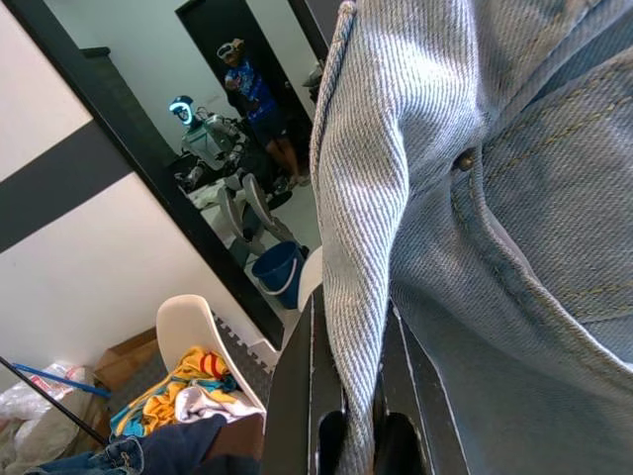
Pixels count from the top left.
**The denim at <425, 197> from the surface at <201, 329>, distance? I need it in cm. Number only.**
85.5

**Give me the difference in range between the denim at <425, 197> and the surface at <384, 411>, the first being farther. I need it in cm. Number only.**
2.8

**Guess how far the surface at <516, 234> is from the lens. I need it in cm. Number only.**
10.8

